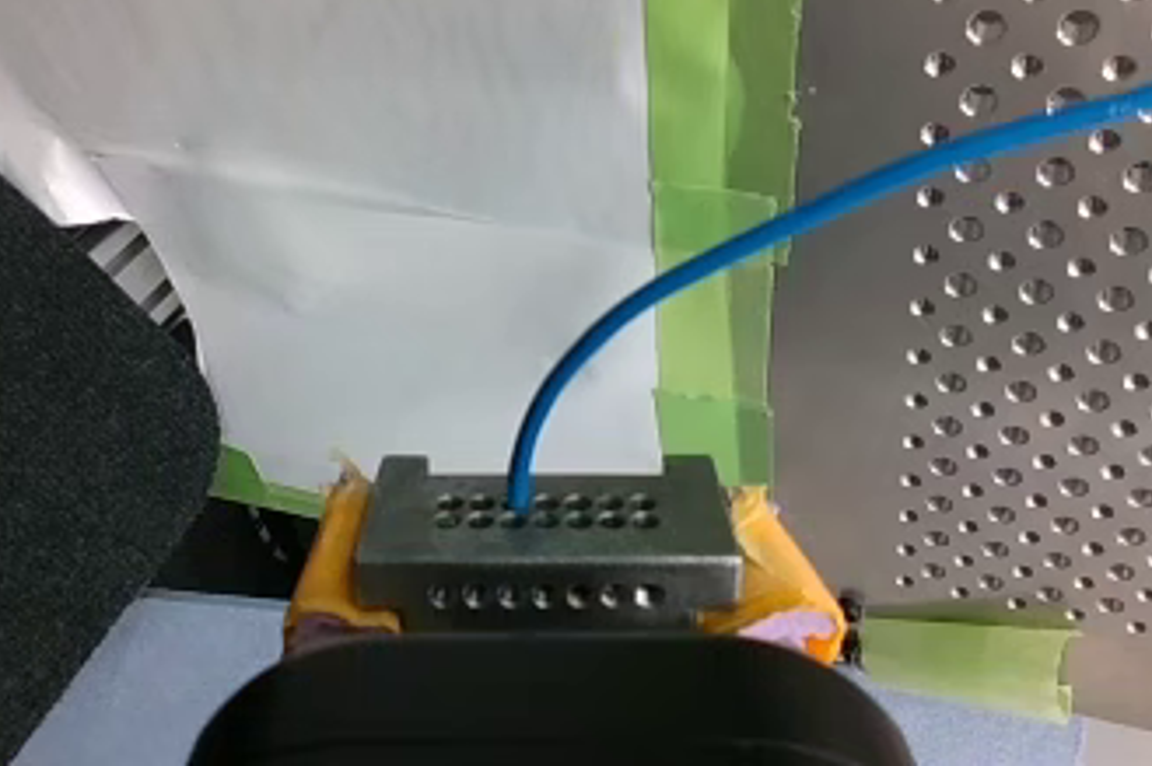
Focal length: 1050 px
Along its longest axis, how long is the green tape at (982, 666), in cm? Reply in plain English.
Lengthwise, the green tape at (982, 666) comes in at around 7.6 centimeters.

